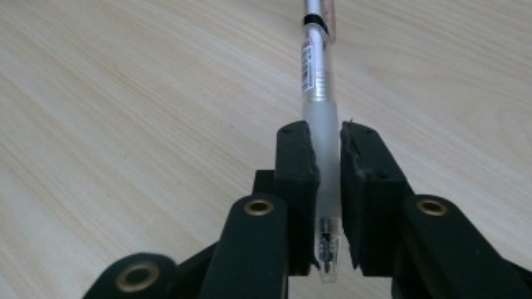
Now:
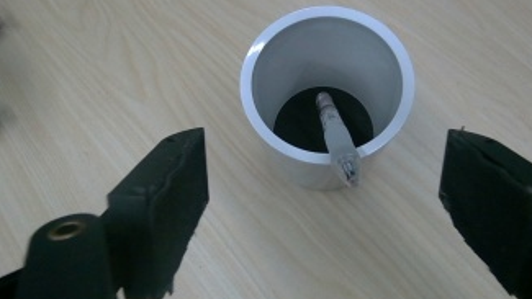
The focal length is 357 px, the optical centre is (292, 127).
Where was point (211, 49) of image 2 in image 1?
out of view
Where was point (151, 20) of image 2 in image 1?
out of view
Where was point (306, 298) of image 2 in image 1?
[355, 63]
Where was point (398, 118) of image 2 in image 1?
out of view
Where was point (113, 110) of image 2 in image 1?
out of view
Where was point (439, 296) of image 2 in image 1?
[481, 39]
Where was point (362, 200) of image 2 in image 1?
out of view
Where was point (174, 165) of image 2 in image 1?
on the gripper
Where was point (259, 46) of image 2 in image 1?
out of view
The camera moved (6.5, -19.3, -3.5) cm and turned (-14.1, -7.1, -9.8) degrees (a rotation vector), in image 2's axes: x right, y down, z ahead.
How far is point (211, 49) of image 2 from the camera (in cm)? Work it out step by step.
In image 1: out of view, so can't triangulate
Depth ≈ 29.6 cm
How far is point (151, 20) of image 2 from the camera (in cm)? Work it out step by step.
In image 1: out of view, so can't triangulate
Depth ≈ 30.9 cm
